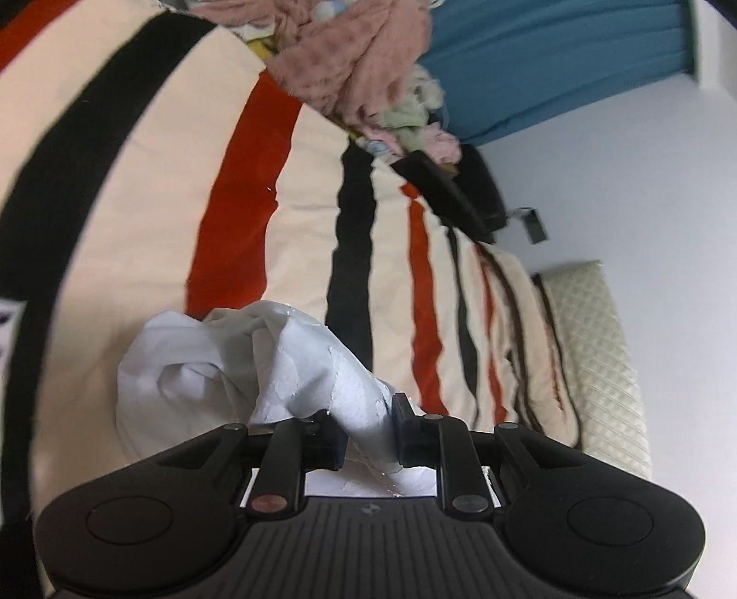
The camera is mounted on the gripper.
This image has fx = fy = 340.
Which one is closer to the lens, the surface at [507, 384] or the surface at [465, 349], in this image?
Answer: The surface at [465, 349] is closer to the camera.
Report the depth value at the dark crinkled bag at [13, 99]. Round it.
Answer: The camera can't see the dark crinkled bag from here.
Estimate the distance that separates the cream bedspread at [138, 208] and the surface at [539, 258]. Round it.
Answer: Around 62 inches.
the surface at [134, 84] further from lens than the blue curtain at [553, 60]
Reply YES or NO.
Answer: NO
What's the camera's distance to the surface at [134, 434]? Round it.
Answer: Somewhere near 6 inches.
